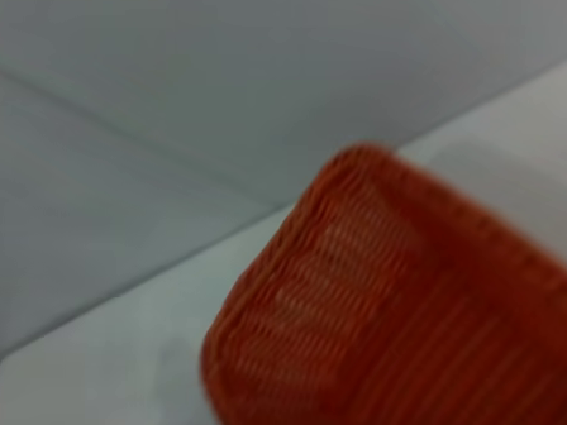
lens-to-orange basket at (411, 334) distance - 21 inches
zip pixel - not in this picture
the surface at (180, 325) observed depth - 27 inches
